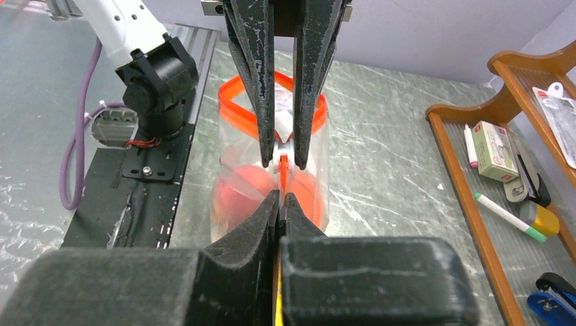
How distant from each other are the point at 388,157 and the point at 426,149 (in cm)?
9.3

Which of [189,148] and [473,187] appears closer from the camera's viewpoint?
[189,148]

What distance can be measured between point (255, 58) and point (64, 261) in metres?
0.099

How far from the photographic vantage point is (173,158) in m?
0.435

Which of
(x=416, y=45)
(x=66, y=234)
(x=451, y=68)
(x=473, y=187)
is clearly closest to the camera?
(x=66, y=234)

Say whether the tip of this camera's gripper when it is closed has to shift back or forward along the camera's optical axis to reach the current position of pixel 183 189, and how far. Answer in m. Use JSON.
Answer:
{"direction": "forward", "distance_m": 0.271}

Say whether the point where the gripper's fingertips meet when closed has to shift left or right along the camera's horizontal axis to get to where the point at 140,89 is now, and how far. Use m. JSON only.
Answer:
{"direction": "left", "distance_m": 0.175}

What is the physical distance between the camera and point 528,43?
26.90 inches

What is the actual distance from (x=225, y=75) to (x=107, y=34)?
0.866 ft

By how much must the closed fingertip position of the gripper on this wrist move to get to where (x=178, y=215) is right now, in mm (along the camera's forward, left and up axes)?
(248, 150, -54)

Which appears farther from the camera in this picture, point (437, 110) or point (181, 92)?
point (437, 110)

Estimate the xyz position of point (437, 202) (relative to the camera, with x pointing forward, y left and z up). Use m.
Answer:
(0.502, -0.246, -0.069)

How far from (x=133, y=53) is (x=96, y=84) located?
8.64 inches

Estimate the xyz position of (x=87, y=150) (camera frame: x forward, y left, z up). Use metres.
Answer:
(0.420, 0.296, 0.016)

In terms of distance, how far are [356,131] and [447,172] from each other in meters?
0.185

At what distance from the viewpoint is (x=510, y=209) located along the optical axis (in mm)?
510

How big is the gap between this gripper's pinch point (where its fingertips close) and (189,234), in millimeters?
281

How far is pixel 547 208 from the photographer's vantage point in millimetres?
515

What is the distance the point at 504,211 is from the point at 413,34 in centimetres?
41.5

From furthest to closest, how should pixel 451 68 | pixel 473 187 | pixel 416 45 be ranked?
1. pixel 451 68
2. pixel 416 45
3. pixel 473 187

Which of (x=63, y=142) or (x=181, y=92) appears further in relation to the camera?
(x=63, y=142)

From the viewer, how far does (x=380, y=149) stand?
546 mm

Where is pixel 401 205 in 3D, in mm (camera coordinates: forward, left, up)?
(483, -178, -72)

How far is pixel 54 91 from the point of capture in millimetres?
468

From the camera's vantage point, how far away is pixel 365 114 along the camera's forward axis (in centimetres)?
59.4

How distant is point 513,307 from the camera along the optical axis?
0.399m

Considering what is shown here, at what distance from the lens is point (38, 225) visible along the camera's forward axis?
351 millimetres
